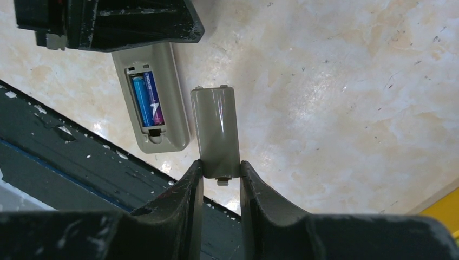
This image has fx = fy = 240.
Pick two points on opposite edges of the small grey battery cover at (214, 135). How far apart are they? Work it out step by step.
Real span ≈ 2.3 cm
Opposite edges: (197, 137), (237, 133)
Span in pixels = √((237 − 197)² + (137 − 133)²) = 40 px
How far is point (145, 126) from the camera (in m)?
0.204
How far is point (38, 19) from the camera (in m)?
0.095
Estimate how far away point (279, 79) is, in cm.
19.2
